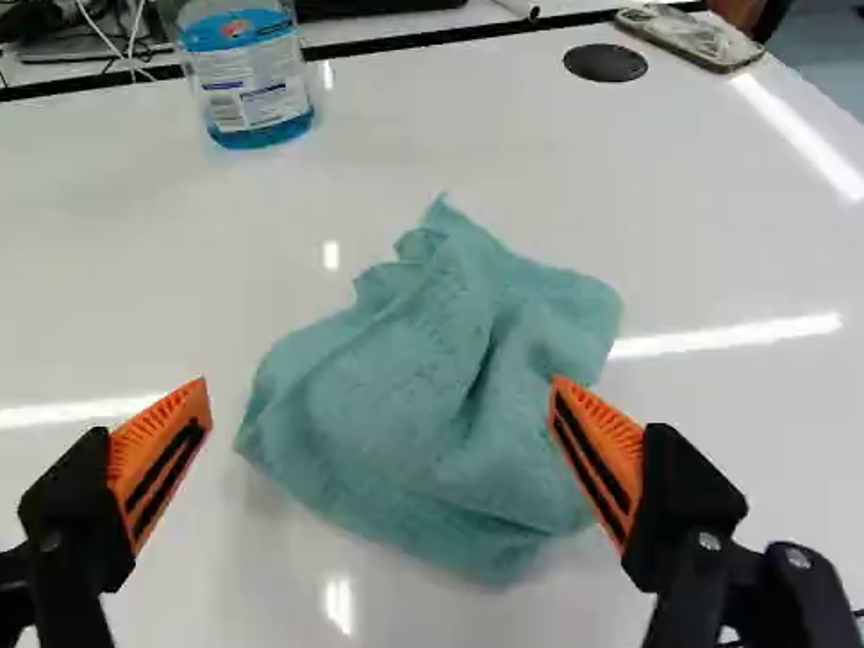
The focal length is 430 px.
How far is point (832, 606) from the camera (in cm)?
8.7
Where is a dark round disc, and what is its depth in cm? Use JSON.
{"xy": [609, 65], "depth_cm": 48.1}
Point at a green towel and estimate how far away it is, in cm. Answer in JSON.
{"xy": [398, 413], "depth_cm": 20.9}
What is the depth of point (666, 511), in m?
0.108
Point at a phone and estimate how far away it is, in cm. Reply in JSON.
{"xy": [716, 47], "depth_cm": 47.0}
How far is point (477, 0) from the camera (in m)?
0.597
